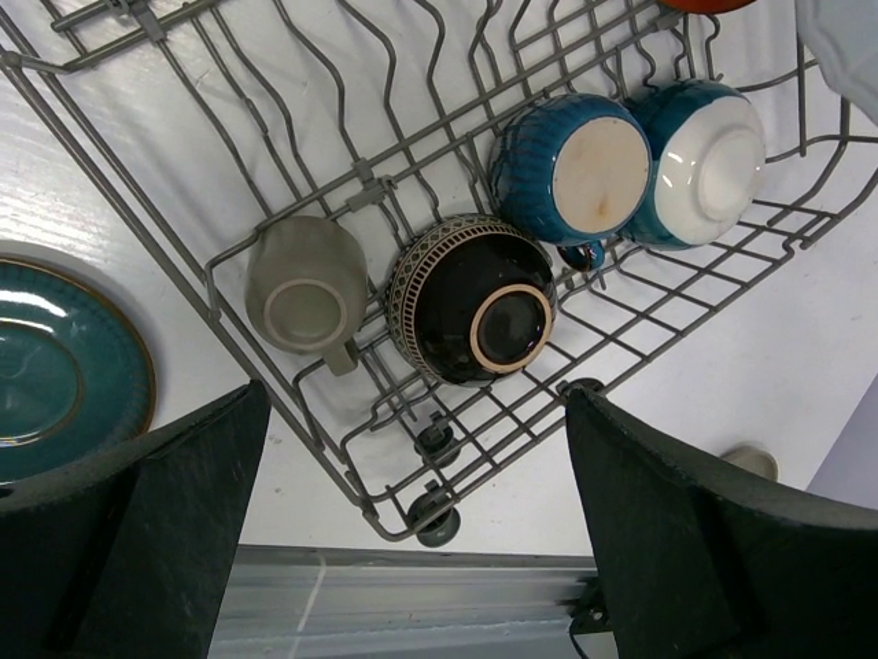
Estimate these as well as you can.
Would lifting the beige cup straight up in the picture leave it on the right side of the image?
no

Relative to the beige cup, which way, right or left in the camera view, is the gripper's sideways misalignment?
right

